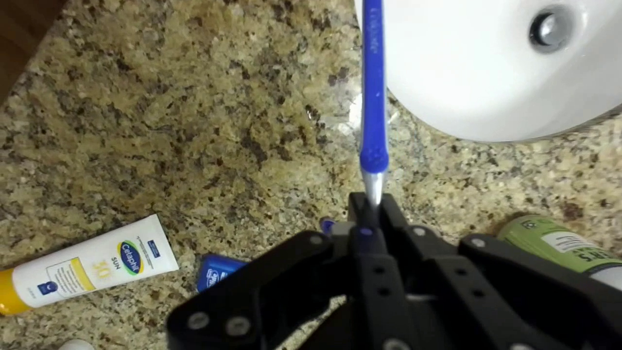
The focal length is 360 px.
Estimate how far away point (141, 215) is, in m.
0.339
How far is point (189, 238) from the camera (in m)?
0.348
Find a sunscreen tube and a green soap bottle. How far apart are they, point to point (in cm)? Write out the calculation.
Sunscreen tube: at (93, 264), depth: about 33.0 cm
Green soap bottle: at (549, 243), depth: about 30.8 cm
Difference in the image plane: about 40.9 cm
Depth difference = 33.0 - 30.8 = 2.2 cm
Straight-line distance = sqrt(difference in the image plane^2 + depth difference^2) = sqrt(40.9^2 + 2.2^2) = 41.0 cm
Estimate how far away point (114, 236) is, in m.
0.333
